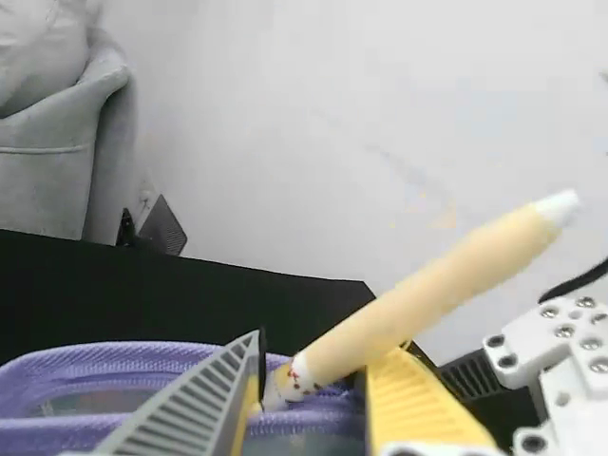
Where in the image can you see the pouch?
(96, 381)

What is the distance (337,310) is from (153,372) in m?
0.504

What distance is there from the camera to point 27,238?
1.421 ft

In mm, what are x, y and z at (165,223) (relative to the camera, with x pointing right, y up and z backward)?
(-344, -1, -1162)

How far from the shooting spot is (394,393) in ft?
0.302

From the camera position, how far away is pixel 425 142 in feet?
2.328

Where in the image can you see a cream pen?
(437, 279)

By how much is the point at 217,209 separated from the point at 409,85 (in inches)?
20.92

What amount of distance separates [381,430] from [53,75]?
1.834ft

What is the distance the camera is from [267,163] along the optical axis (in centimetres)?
93.7

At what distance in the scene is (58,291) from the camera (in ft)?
1.303

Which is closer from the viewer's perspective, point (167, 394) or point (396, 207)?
point (167, 394)

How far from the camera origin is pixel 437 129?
69.5 centimetres

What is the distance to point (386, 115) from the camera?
2.467ft

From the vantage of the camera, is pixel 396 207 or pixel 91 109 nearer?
pixel 91 109

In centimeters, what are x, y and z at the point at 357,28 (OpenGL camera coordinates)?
(11.4, 34.7, -77.5)

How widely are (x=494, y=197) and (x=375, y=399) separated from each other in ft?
2.052

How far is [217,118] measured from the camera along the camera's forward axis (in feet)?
3.401

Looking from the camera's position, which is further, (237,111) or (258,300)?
(237,111)
